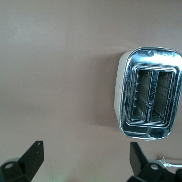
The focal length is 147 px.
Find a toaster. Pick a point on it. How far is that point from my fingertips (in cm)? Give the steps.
Where the fingertips would meet: pixel (87, 145), depth ≈ 16.4 cm
Toaster: pixel (149, 98), depth ≈ 38.3 cm
Forward = object depth - fingertip depth = 38.3 - 16.4 = 21.9 cm
Right of the fingertips ≈ 14.6 cm
Down from the fingertips ≈ -4.2 cm
Distance = √(forward² + right² + down²) = √(21.9² + 14.6² + (-4.2)²) = 26.7 cm
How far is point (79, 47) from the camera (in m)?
0.535
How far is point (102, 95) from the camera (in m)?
0.570
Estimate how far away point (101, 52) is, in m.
0.538
